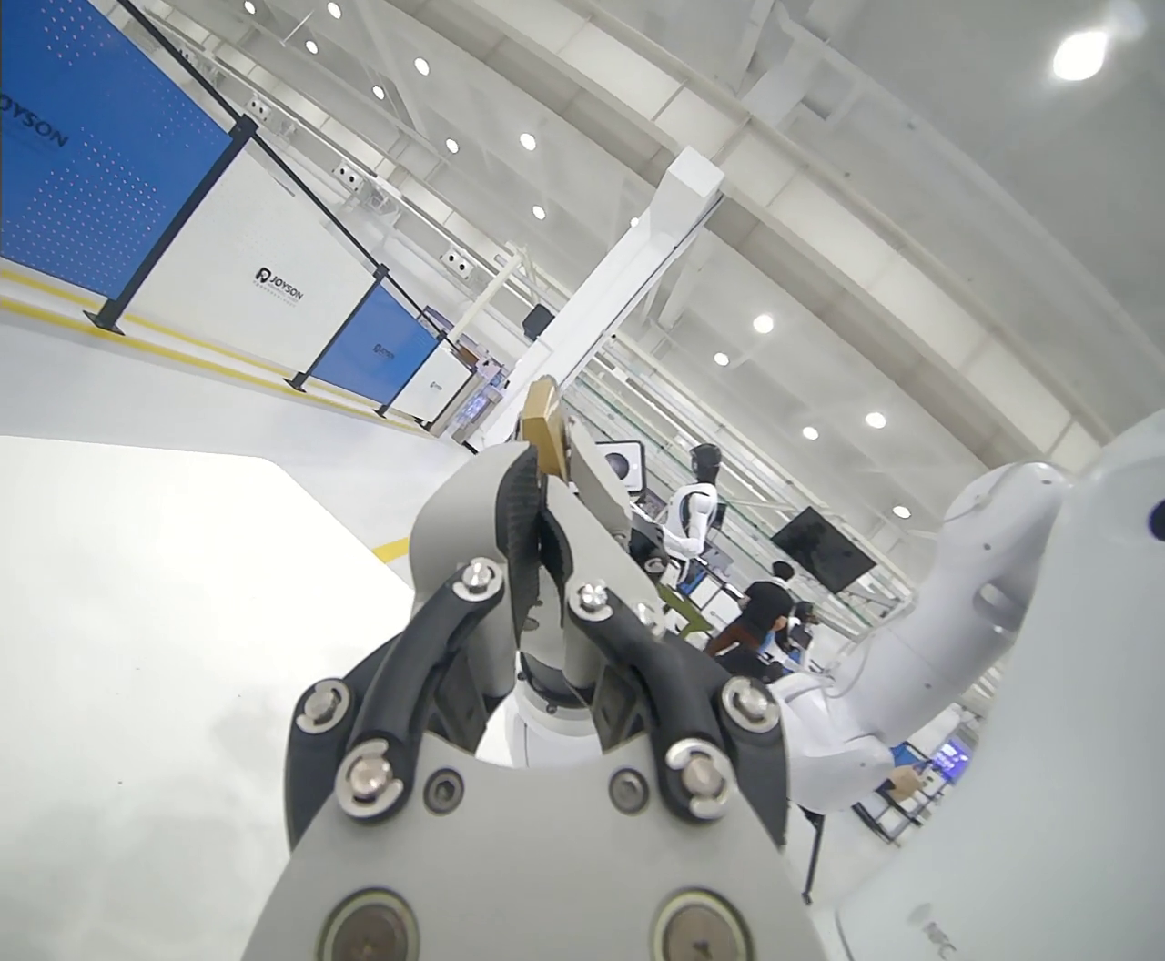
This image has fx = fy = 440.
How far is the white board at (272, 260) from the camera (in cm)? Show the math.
True span ~ 95.6 cm
Edges: (211, 341), (312, 209)
Span in the image = sqrt((312 - 211)**2 + (341 - 209)**2) = 166 px
Distance from the camera = focal length * true span / span in the image = 440 * 95.6 / 166 = 253.4 cm
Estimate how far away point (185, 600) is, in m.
0.359
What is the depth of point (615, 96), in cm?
340.6
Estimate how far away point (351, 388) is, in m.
3.853
